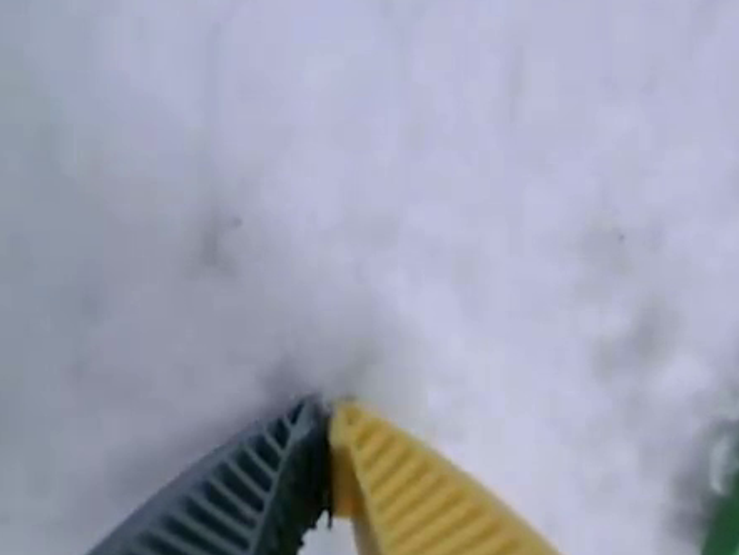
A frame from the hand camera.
Prompt: Calculate the distance from point <310, 244> to point <736, 321>. (Unit: cm)
Response: around 6.7cm

Prompt: I'd like the distance from the camera to point <310, 244>. (Unit: cm)
Response: around 11.7cm

Prompt: Measure the straight-line distance from point <198, 29> to point <310, 358>. (Unit: cm)
Response: around 5.3cm

Prompt: How far is point <736, 321> from where the picture was taken? (Unit: cm)
Response: around 11.8cm

Prompt: Depth estimate for point <647, 258>, please. (Unit: cm)
Response: around 11.6cm

Prompt: Please determine how far apart point <647, 258> and point <619, 164> are. (Unit: cm)
Response: around 1.5cm

